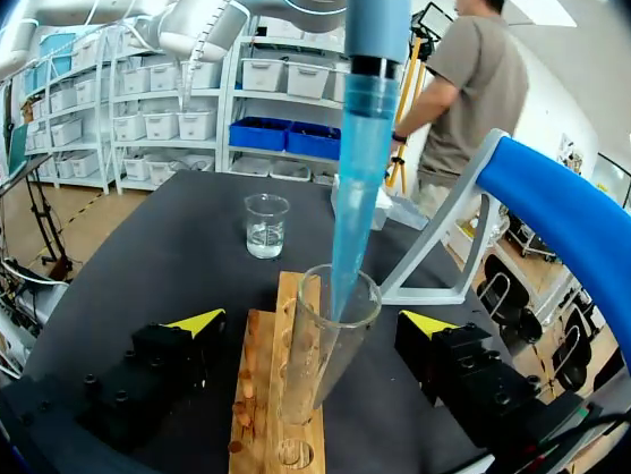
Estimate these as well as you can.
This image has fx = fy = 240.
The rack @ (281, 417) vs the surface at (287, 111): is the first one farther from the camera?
Nope.
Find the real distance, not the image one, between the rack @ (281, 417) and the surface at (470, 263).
12.7 inches.
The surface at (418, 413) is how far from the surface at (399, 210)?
16.4 inches.
